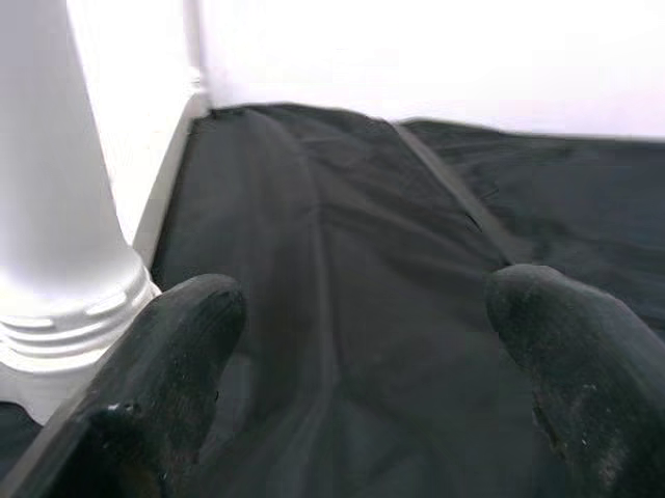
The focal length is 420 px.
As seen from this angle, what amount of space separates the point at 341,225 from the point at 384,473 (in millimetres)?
178

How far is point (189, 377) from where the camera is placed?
0.069 meters

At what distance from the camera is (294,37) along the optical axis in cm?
51.3

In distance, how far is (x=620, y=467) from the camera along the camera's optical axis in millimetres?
61

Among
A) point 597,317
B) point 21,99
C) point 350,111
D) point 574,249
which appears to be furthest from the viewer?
point 350,111

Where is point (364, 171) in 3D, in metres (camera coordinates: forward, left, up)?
(0.396, -0.030, 0.068)

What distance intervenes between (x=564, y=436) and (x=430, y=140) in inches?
17.60

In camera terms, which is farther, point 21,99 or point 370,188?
point 370,188

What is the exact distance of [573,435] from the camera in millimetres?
70

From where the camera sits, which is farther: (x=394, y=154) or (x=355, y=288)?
(x=394, y=154)

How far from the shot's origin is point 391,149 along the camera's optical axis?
1.488 ft

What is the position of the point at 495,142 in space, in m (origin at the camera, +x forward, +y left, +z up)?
(0.492, -0.191, 0.119)

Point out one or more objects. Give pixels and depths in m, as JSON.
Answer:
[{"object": "cloth", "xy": [395, 270], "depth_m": 0.247}]

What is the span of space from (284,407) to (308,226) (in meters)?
0.150

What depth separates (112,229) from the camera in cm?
13.7

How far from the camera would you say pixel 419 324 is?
0.672 feet

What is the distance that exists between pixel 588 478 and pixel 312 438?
99 millimetres

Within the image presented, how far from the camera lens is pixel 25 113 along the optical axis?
0.106 metres
